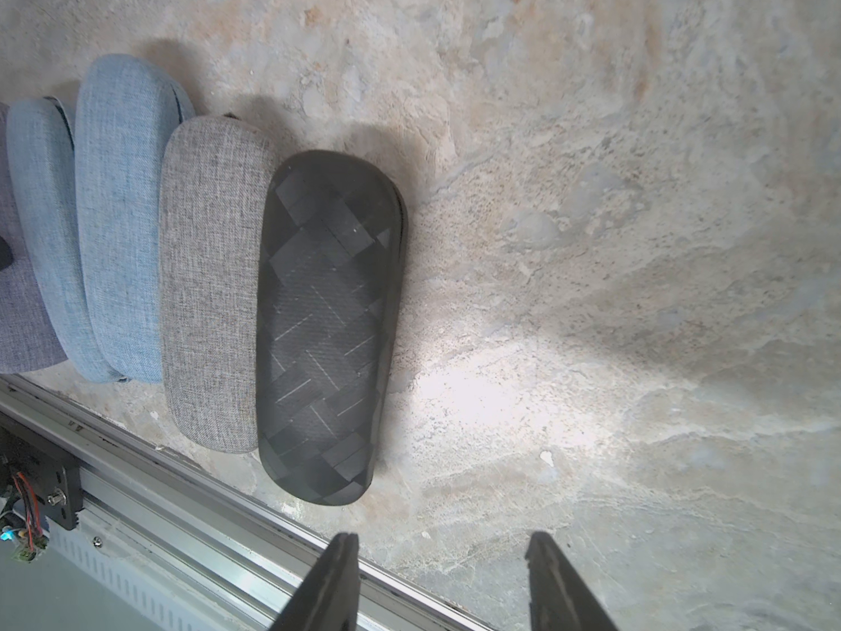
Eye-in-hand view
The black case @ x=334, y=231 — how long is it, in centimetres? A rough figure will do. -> 15
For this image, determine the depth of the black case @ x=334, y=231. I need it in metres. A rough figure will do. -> 0.15
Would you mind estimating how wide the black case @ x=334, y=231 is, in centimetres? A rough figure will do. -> 6
